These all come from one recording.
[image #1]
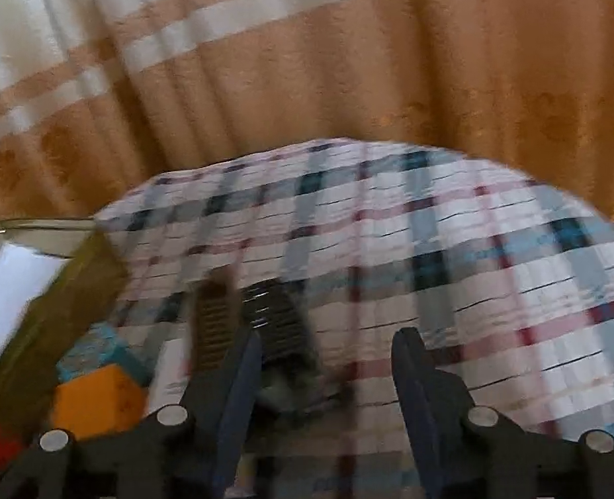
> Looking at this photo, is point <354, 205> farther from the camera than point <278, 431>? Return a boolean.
true
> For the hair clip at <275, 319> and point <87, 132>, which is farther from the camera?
point <87, 132>
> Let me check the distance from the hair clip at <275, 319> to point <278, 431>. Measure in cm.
5.3 cm
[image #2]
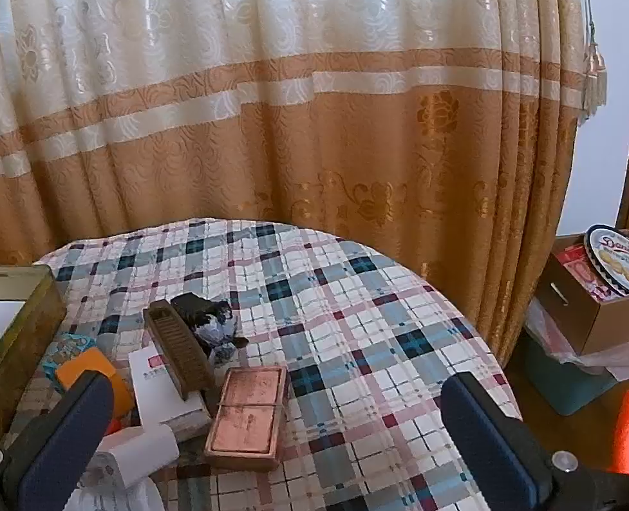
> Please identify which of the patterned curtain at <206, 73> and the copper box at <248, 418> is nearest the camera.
the copper box
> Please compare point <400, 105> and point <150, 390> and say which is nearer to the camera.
point <150, 390>
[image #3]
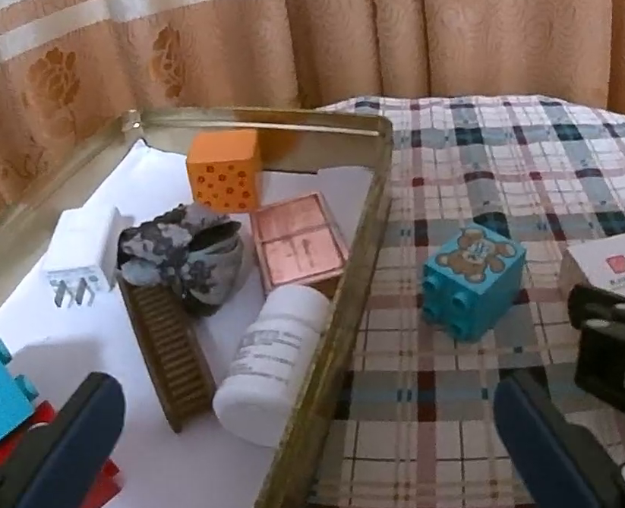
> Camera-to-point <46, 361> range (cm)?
19.5 cm
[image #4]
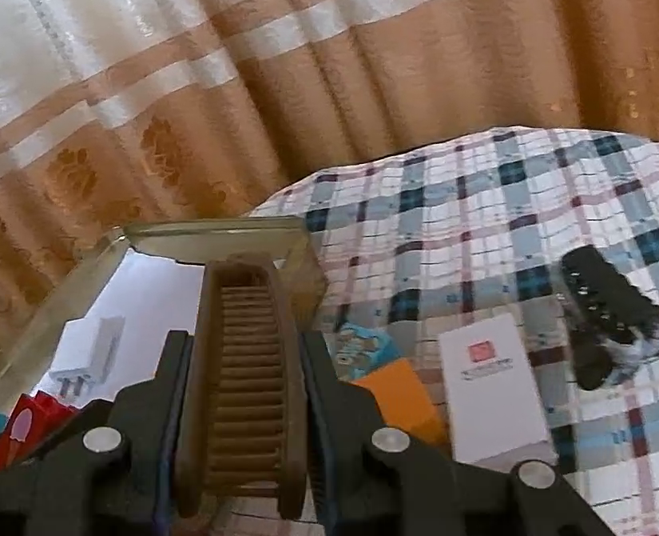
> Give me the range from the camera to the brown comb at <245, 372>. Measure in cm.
10.2 cm
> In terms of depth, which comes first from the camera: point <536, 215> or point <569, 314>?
point <569, 314>
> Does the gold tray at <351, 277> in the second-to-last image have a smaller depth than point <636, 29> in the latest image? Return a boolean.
true
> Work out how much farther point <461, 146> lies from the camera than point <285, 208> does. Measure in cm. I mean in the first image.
10.2 cm
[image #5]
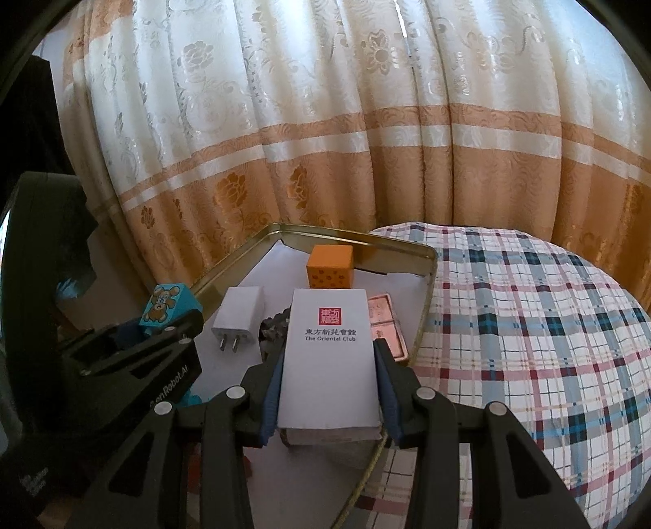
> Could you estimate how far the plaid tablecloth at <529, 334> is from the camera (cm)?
17.2 cm
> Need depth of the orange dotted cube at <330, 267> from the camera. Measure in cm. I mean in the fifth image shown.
22.5 cm
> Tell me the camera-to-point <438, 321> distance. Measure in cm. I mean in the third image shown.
20.3 cm
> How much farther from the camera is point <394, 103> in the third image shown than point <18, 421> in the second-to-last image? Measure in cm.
22.7 cm
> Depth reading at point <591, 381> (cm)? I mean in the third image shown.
10.8 cm
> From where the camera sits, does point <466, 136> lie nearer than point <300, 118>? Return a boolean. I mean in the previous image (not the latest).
true
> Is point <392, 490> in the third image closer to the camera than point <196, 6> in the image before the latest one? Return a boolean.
true
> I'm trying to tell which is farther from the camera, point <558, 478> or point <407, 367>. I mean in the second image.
point <407, 367>
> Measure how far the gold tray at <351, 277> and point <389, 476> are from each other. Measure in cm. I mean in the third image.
7.6 cm
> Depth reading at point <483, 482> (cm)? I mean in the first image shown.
6.1 cm
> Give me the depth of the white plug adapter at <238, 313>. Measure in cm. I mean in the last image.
21.0 cm
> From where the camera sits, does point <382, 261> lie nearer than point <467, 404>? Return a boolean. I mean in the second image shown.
false
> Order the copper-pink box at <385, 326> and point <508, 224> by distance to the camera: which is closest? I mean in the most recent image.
the copper-pink box at <385, 326>
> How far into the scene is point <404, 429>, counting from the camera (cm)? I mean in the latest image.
6.4 cm
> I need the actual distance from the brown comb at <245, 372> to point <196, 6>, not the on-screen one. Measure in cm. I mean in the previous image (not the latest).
43.7 cm
